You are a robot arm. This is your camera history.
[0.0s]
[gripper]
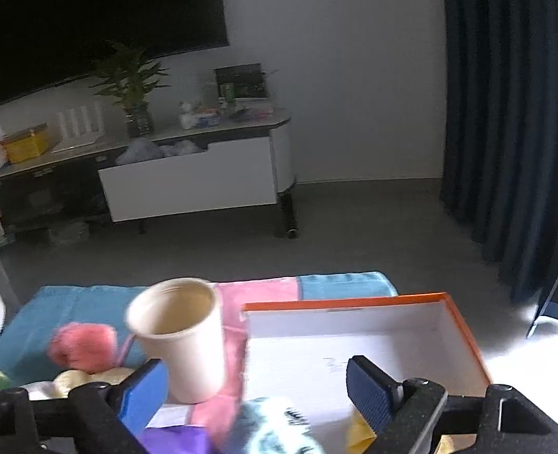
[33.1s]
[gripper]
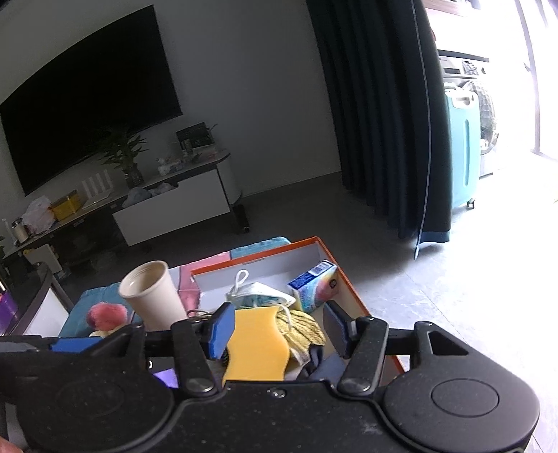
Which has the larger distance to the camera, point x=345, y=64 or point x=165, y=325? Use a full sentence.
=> Of point x=345, y=64 and point x=165, y=325, the one farther from the camera is point x=345, y=64.
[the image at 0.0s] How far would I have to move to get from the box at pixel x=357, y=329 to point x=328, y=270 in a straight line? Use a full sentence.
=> The straight-line distance between the box at pixel x=357, y=329 and point x=328, y=270 is 0.84 m.
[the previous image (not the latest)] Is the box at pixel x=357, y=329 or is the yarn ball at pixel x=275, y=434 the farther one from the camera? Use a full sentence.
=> Between the box at pixel x=357, y=329 and the yarn ball at pixel x=275, y=434, the one lying at greater depth is the box.
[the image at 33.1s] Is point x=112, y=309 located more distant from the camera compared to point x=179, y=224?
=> No
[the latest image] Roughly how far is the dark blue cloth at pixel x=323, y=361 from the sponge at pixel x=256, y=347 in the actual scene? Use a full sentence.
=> Measured point to point, the dark blue cloth at pixel x=323, y=361 and the sponge at pixel x=256, y=347 are 0.07 m apart.
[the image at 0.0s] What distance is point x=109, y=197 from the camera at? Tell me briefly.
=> Point x=109, y=197 appears at a camera distance of 1.27 m.
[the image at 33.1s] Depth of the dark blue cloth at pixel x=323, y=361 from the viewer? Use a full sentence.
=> Measured from the camera, the dark blue cloth at pixel x=323, y=361 is 0.24 m away.
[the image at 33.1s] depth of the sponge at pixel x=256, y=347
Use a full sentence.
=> The sponge at pixel x=256, y=347 appears at a camera distance of 0.25 m.
